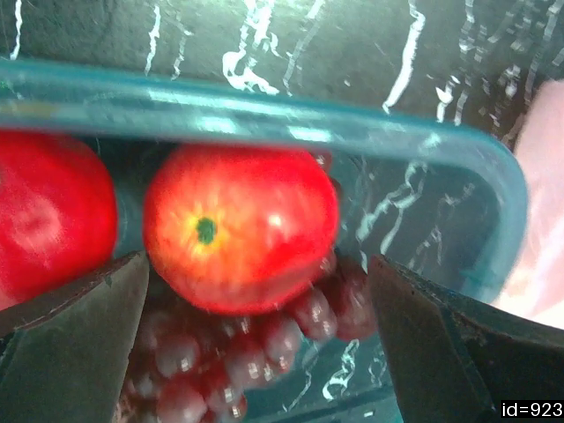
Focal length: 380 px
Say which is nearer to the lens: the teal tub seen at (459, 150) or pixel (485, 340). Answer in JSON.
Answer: {"result": "pixel (485, 340)"}
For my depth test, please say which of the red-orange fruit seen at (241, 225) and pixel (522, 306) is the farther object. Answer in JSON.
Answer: {"result": "pixel (522, 306)"}
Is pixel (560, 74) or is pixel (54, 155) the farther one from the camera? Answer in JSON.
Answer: {"result": "pixel (560, 74)"}
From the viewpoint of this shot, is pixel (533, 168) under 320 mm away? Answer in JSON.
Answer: {"result": true}
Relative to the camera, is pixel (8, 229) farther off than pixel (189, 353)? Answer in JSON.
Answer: {"result": false}
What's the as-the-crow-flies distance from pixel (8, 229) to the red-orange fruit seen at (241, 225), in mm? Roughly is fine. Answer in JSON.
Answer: {"result_mm": 67}
